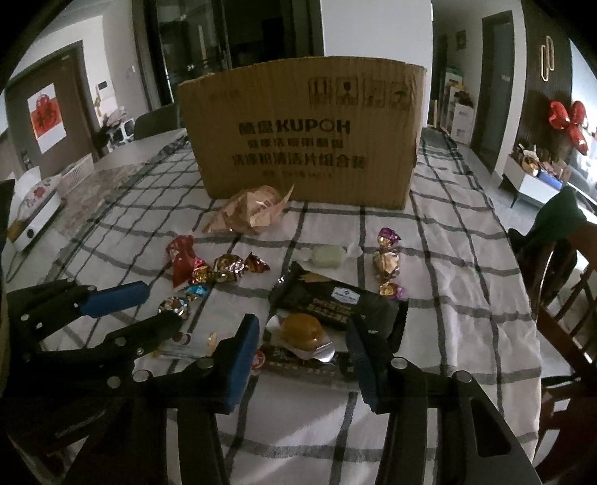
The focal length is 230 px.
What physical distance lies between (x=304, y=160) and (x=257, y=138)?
0.163 ft

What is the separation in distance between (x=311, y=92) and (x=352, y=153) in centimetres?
6.5

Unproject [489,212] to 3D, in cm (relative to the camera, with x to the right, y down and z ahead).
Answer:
(23.1, -5.5, 21.0)

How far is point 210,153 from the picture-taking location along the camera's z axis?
0.211m

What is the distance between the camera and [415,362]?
11.9 centimetres

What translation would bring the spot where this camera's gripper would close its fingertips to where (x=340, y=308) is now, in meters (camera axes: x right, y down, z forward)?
(0.023, -0.004, 0.014)

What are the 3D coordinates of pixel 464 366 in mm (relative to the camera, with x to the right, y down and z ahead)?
(106, 72, 110)

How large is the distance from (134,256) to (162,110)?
86.8 cm

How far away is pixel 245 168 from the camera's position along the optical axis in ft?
0.722

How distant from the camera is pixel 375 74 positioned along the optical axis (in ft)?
0.413

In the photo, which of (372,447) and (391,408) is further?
(372,447)

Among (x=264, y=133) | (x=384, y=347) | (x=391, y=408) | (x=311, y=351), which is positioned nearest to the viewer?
(x=391, y=408)

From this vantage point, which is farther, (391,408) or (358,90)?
(358,90)

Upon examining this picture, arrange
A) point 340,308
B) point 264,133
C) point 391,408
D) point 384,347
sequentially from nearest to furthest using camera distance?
1. point 391,408
2. point 384,347
3. point 340,308
4. point 264,133

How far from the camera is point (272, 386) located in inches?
4.72

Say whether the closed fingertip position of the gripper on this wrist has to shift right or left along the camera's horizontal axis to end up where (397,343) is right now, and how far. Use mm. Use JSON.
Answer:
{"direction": "right", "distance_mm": 54}

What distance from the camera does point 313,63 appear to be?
0.129 metres

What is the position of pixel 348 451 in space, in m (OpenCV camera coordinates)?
(0.025, 0.105, 0.090)

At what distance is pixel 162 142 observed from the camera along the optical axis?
576 mm

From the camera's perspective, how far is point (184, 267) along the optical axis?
0.170 metres

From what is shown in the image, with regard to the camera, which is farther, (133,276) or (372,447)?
(133,276)

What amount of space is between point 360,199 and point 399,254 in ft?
0.237

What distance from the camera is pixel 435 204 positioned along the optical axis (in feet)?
0.747

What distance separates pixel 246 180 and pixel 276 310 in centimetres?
14.7

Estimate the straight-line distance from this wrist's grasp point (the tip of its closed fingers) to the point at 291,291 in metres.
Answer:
0.032

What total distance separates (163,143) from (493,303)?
2.674 ft

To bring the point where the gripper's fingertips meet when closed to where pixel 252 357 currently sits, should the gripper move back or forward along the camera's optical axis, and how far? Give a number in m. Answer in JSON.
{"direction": "back", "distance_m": 0.033}
